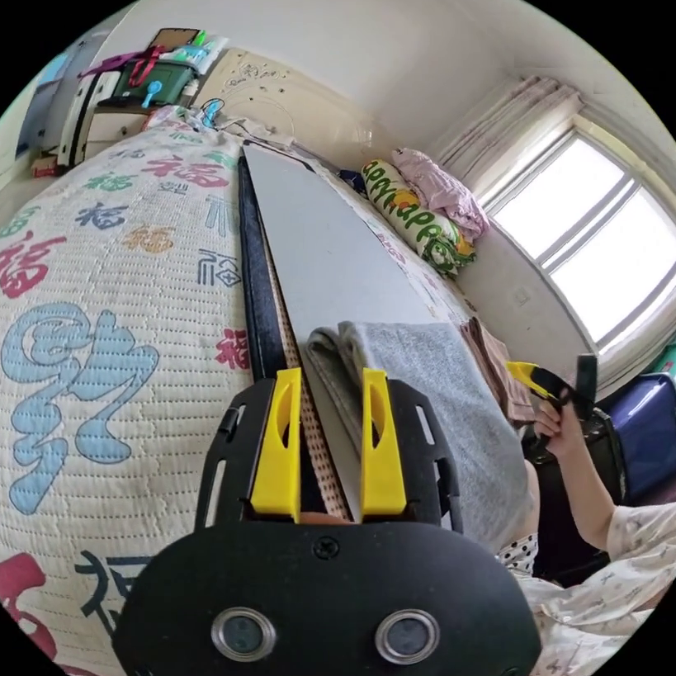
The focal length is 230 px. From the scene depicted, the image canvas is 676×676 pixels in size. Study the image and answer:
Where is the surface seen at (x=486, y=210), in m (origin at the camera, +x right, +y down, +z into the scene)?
(1.436, -1.284, 1.831)

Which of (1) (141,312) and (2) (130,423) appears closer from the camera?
(2) (130,423)

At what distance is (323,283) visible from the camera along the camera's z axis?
0.398m

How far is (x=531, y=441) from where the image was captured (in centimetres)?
107.7

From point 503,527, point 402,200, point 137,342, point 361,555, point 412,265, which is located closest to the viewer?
point 361,555

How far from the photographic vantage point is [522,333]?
4.545 feet

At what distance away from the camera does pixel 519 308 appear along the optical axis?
1420 mm

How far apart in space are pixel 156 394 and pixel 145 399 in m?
0.011

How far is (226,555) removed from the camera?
0.036 m

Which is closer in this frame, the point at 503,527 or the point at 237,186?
the point at 503,527

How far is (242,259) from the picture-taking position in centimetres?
32.3

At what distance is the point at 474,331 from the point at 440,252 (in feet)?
2.870

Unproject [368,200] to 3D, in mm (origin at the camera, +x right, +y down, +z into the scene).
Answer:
(266, -1189, 1833)

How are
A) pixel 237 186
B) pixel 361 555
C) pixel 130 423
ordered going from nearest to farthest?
pixel 361 555
pixel 130 423
pixel 237 186

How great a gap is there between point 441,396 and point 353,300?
0.223 m

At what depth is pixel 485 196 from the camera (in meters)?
1.646

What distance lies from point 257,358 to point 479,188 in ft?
7.644

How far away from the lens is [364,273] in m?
0.532

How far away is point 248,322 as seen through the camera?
0.261 m

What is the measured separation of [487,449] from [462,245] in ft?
5.627

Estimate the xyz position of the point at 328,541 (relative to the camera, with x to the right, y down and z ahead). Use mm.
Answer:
(-2, 49, 42)

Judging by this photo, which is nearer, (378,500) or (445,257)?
(378,500)

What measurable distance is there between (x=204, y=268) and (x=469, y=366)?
47.1 centimetres
